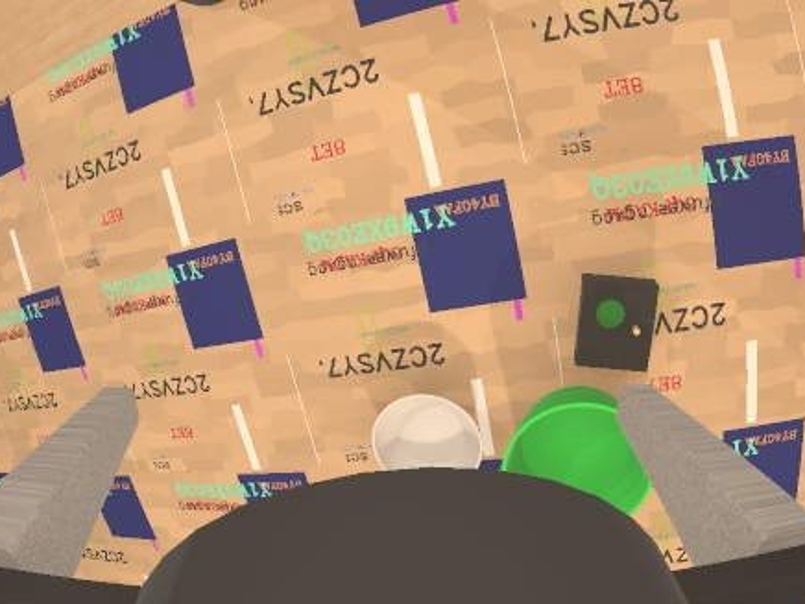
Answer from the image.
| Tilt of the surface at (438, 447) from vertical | 90 degrees |
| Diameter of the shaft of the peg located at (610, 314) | 2.2 cm |
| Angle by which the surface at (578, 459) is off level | 0 degrees |
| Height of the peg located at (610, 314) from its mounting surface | 0.6 cm |
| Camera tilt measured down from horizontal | 69 degrees |
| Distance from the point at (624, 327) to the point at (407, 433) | 21.2 cm |
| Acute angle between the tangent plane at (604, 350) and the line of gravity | 90 degrees |
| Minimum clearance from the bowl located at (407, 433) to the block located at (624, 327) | 9.5 cm |
